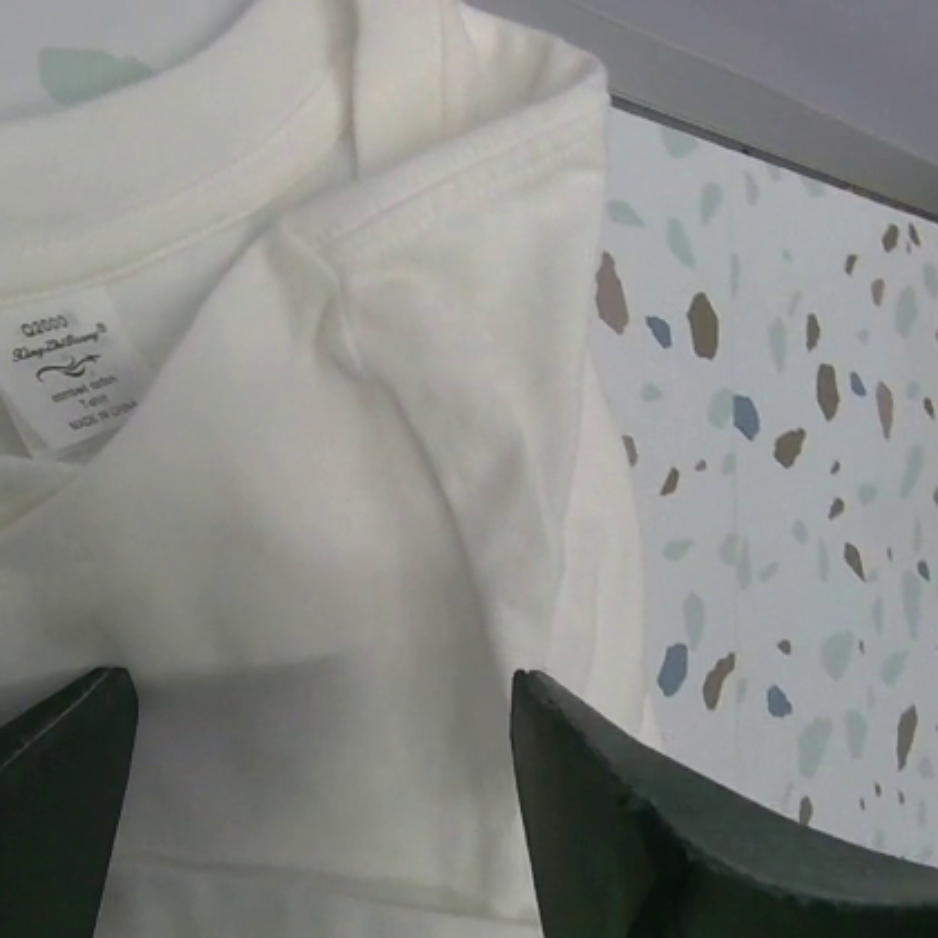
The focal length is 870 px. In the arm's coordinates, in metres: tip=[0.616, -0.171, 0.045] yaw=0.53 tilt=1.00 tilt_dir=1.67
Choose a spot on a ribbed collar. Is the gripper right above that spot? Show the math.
Ribbed collar: at (199, 135)
Where the gripper would land: (271, 674)
Offset right in the picture ≈ -0.013 m
Offset up in the picture ≈ 0.100 m
Picture right, in the arm's axes = (cos(yaw), sin(yaw)) = (cos(0.53), sin(0.53)) = (0.863, 0.506)
Picture up, in the arm's axes = (-sin(yaw), cos(yaw)) = (-0.506, 0.863)
Move = offset right × picture right + offset up × picture up = -0.013 × (0.863, 0.506) + 0.100 × (-0.506, 0.863) = (-0.062, 0.080) m
New position = tip + move = (0.616, -0.171) + (-0.062, 0.080) = (0.554, -0.091) m
Distance to move = √((-0.062)² + 0.080²) = 0.101 m
Lined up (within 0.02 m)? 0.101 ≥ 0.02, so no
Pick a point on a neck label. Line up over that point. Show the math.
Neck label: at (63, 367)
Where the gripper would land: (271, 674)
Offset right in the picture ≈ -0.037 m
Offset up in the picture ≈ 0.053 m
Picture right, in the arm's axes = (cos(yaw), sin(yaw)) = (cos(0.53), sin(0.53)) = (0.863, 0.506)
Picture up, in the arm's axes = (-sin(yaw), cos(yaw)) = (-0.506, 0.863)
Move = offset right × picture right + offset up × picture up = -0.037 × (0.863, 0.506) + 0.053 × (-0.506, 0.863) = (-0.059, 0.027) m
New position = tip + move = (0.616, -0.171) + (-0.059, 0.027) = (0.557, -0.144) m
Distance to move = √((-0.059)² + 0.027²) = 0.065 m
Already lined up (within 0.02 m)? 0.065 ≥ 0.02, so no
